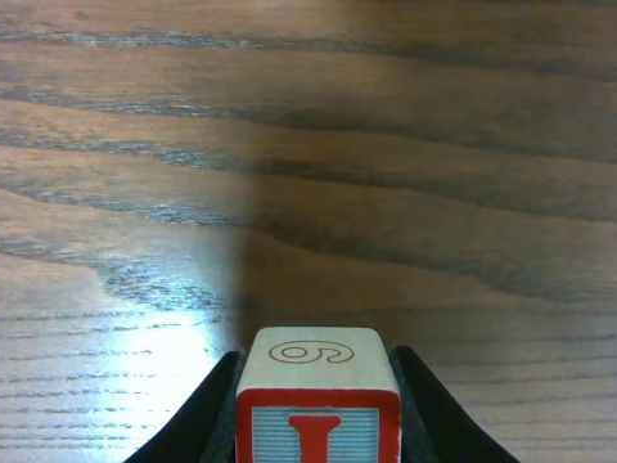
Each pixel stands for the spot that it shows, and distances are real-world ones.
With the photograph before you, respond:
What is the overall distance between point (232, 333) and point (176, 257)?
2.3 cm

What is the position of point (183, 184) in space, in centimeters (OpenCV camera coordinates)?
(-2.9, -1.1, 9.8)

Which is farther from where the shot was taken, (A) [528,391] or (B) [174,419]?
(A) [528,391]

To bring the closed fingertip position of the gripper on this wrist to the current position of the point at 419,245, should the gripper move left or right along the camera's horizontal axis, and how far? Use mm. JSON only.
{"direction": "right", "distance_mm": 26}

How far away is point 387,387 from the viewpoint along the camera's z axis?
0.246ft

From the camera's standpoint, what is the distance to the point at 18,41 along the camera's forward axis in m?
0.094

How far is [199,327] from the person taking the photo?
10.3 cm

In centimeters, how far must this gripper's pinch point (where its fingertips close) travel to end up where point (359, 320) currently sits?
1.9

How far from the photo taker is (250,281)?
0.102m

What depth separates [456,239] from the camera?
0.100 meters

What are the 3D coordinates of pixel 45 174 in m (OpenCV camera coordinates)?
(-0.062, -0.013, 0.098)

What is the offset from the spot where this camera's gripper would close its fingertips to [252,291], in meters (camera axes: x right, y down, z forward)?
(-0.014, -0.020, 0.007)

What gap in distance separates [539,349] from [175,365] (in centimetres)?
9.1

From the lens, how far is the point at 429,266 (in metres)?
0.101

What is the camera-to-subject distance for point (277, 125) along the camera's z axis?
9.6 centimetres

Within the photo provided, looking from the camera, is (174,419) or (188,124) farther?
(188,124)

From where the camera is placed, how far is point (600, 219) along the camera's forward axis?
0.099 m

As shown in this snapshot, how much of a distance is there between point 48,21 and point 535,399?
148 millimetres

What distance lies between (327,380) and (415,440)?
0.019 meters

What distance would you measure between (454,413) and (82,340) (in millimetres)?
88

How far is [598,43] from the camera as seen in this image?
9.3cm

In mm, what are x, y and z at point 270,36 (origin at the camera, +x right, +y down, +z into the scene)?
(-8, -44, 93)

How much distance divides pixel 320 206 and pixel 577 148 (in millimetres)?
62

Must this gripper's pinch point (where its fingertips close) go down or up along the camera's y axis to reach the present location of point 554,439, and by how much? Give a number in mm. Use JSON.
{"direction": "down", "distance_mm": 19}
